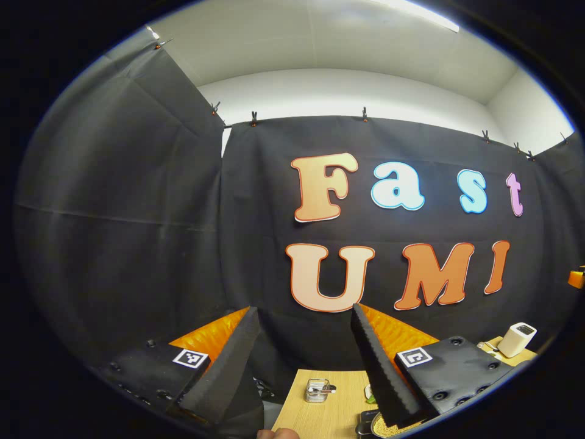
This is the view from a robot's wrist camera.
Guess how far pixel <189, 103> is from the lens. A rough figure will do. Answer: About 519 millimeters.
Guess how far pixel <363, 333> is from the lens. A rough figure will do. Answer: About 88 millimeters.
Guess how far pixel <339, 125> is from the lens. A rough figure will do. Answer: About 633 millimeters.
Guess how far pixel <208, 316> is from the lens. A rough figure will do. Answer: About 646 millimeters.
